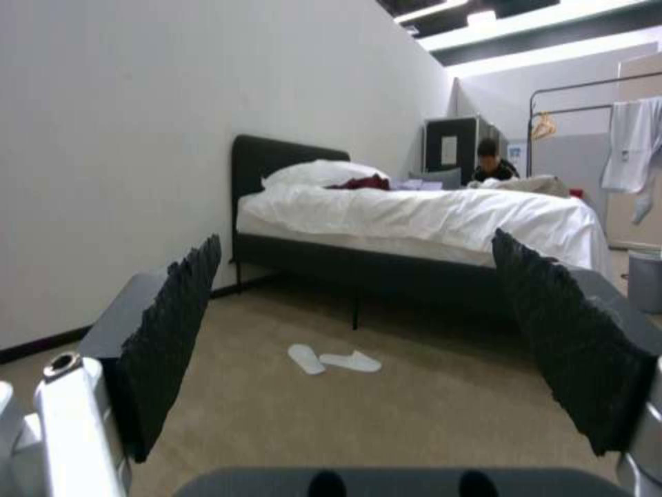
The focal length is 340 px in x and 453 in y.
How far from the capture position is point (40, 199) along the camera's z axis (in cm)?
143.1

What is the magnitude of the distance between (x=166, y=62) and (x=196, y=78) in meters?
0.179

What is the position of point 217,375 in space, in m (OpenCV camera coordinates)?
(-0.456, 0.374, 1.335)

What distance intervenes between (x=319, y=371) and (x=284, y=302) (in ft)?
2.677

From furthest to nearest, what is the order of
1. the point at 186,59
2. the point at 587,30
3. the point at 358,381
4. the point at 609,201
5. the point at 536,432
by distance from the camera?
the point at 587,30 > the point at 609,201 > the point at 186,59 > the point at 358,381 > the point at 536,432

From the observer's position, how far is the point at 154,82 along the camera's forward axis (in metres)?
1.783

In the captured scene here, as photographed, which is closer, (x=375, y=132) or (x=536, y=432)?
(x=536, y=432)

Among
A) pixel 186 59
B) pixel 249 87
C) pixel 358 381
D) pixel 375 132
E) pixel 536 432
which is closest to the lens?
pixel 536 432

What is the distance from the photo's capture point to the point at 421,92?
15.670 feet

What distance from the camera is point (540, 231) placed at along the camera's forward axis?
1228 millimetres

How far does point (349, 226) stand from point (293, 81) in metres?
1.370

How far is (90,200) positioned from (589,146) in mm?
5598

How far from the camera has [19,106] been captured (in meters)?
1.366

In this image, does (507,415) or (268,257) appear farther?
(268,257)

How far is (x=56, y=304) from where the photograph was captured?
149.7cm

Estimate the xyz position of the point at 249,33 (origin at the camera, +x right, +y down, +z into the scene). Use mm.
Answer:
(-558, -1103, 2272)

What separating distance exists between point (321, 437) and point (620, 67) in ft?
18.463

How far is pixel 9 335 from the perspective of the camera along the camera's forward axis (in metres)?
1.378

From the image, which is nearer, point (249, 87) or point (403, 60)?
point (249, 87)

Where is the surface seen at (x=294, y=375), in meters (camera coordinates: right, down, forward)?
(-0.149, 0.374, 1.340)

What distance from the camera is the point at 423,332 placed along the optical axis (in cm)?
172.6

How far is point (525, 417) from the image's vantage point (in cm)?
111.1

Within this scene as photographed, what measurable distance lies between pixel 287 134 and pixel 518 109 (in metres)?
4.436
